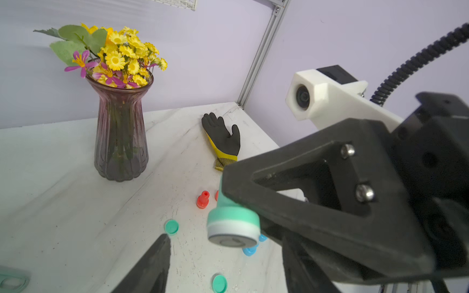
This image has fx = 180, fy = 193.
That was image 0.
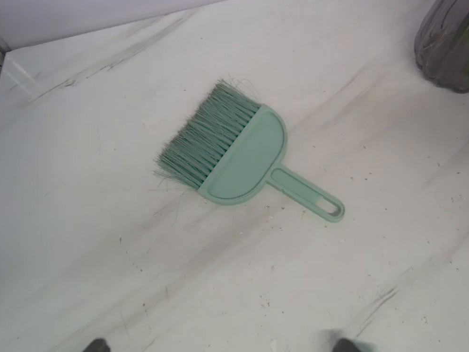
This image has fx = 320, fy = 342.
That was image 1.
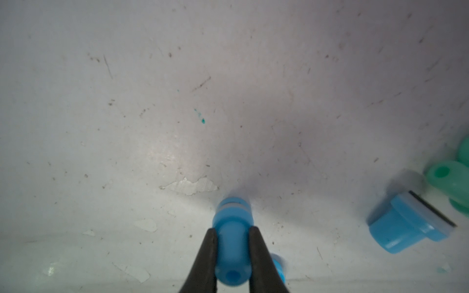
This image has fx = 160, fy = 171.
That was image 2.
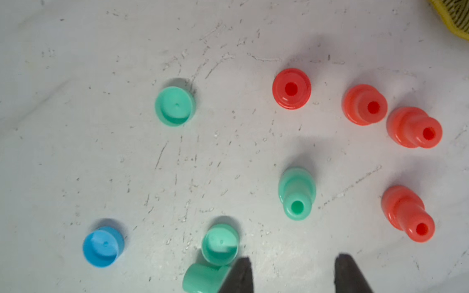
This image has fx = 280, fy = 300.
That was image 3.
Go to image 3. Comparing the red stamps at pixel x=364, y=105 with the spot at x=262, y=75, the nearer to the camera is the red stamps at pixel x=364, y=105.
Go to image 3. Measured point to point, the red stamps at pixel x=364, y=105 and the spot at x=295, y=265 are 12.7 centimeters apart.
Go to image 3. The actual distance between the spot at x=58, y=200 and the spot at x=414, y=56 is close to 28.0 centimeters.
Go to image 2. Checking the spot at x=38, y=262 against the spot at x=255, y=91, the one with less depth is the spot at x=255, y=91.
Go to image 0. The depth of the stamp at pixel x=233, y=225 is 8.5 centimeters.
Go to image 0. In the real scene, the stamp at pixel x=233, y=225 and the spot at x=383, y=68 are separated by 61.8 centimeters, point to point.
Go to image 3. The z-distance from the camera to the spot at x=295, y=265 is 21.7 centimeters.
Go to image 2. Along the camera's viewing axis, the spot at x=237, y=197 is 11.5 centimeters out.
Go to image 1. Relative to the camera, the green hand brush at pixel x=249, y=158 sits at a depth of 34.1 centimeters.
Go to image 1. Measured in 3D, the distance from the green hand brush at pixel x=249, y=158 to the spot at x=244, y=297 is 13.1 centimeters.
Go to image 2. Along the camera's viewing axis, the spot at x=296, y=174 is 11.0 centimeters out.
